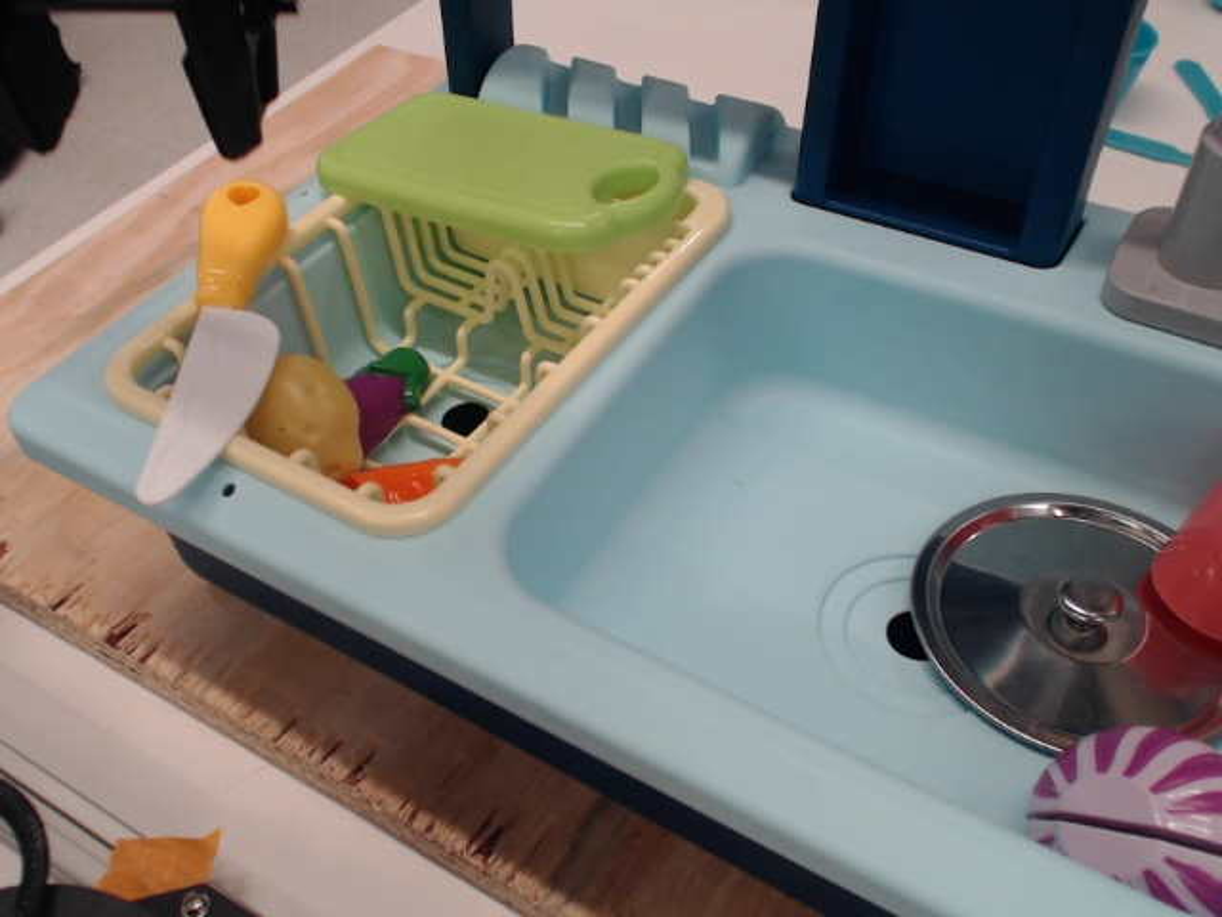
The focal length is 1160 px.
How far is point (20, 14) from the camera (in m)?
0.30
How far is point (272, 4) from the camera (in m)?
0.28
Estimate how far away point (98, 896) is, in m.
0.27
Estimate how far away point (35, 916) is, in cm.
26.2
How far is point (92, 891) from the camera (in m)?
0.27
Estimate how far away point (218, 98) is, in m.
0.29
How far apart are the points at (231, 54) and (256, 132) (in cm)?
2.7
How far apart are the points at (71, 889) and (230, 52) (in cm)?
20.0
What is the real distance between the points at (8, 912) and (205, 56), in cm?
20.5
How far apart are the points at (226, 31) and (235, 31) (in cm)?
0.2
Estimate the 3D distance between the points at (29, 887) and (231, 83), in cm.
19.8
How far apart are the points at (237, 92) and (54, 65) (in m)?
0.06
